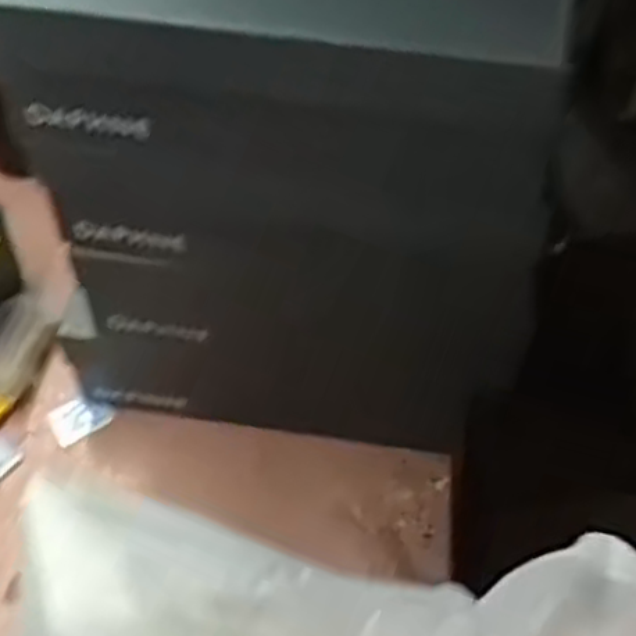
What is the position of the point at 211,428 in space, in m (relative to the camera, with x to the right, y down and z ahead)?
(-0.082, 0.085, 0.762)

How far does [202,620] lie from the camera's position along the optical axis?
0.453 m

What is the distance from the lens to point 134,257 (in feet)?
2.057

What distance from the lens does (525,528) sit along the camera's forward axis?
3.920 feet

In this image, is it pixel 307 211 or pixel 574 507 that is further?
pixel 574 507

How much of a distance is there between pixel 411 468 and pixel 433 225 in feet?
0.835

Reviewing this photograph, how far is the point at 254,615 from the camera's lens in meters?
0.456

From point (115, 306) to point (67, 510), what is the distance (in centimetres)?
19.7

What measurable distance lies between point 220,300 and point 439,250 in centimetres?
15.4

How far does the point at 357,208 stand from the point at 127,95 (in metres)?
0.143

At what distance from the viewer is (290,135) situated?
0.520 meters

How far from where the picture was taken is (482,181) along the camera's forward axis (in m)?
0.526

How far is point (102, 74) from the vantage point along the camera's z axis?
505 mm

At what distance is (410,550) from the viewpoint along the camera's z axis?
2.319 feet

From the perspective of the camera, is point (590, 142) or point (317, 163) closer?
point (317, 163)

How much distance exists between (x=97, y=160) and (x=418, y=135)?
185 mm

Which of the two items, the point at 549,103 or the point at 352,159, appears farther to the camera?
the point at 352,159

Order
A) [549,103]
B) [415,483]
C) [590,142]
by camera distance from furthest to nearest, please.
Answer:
[590,142]
[415,483]
[549,103]

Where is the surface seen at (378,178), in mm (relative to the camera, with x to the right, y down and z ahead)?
(32, -75, 538)

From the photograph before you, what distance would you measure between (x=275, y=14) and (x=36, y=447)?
1.419 feet

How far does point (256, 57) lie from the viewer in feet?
1.562

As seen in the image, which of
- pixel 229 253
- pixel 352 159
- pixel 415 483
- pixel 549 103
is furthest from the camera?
pixel 415 483

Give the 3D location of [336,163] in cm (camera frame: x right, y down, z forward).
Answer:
(1.0, -8.3, 53.3)
